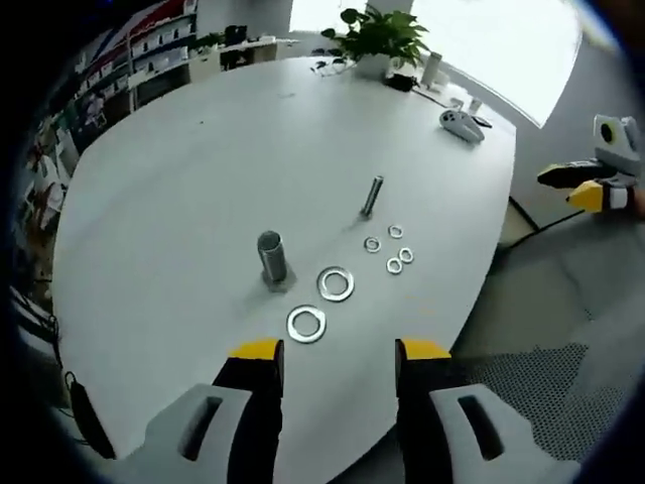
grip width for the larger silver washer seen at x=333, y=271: 1.4 in.
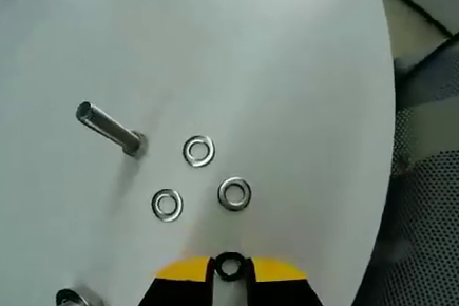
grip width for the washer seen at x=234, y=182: 0.8 in.
